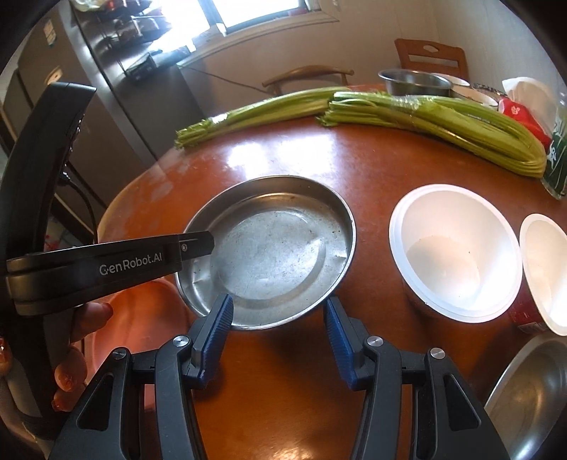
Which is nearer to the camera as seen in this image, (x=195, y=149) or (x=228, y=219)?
(x=228, y=219)

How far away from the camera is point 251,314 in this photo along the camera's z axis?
135 mm

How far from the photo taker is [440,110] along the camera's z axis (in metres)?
0.203

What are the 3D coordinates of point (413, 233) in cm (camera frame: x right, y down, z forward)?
(10.3, -0.7, 14.5)

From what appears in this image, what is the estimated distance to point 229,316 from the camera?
0.108 m

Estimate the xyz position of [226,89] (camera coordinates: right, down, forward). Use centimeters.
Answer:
(-30.8, -88.2, 101.7)

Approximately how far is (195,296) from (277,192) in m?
0.107

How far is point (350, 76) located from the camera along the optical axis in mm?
896

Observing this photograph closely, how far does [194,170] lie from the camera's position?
37.7 cm

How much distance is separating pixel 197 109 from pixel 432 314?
4.552ft

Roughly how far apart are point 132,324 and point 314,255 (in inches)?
8.46

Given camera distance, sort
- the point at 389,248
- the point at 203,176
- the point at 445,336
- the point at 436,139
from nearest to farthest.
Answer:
the point at 445,336
the point at 389,248
the point at 436,139
the point at 203,176

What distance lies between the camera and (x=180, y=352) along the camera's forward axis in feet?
0.222

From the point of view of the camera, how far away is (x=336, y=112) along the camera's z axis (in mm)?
322

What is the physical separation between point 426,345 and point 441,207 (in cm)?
10.6

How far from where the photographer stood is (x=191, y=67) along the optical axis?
34.33 inches

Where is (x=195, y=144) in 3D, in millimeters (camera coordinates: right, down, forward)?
(-202, -233, 461)

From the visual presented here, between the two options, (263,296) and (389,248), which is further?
(389,248)

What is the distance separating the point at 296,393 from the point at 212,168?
0.352m

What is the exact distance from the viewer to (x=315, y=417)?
0.115 m

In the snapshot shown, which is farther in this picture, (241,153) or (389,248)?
(241,153)

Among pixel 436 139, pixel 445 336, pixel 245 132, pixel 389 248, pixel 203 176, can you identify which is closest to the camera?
pixel 445 336

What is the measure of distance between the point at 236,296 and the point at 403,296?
128mm
